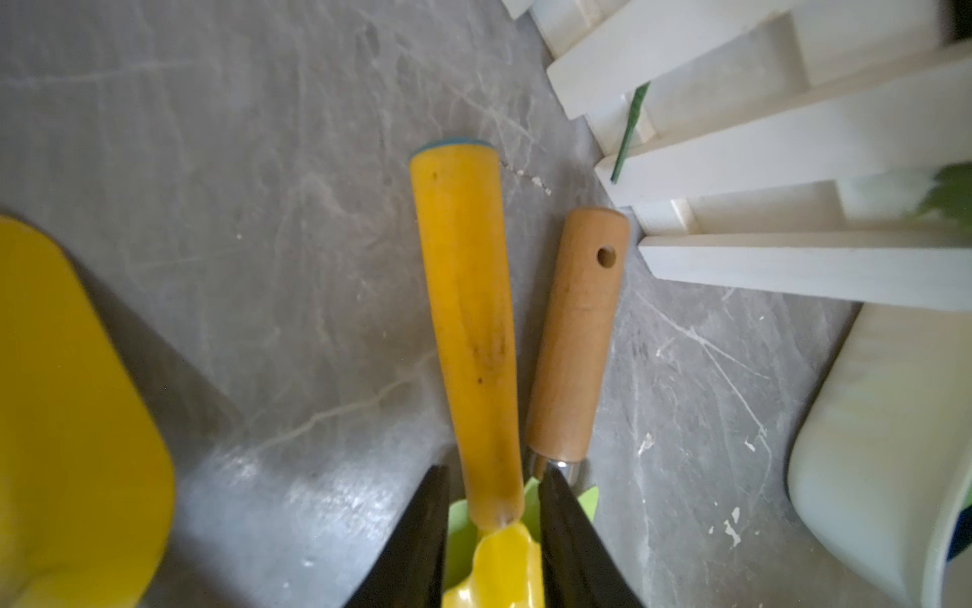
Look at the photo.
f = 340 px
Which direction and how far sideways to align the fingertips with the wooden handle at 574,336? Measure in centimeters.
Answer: 2.9 cm to the right
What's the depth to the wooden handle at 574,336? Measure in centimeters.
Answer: around 11.2 cm
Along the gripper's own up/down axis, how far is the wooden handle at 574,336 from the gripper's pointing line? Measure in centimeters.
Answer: 2.6 cm up
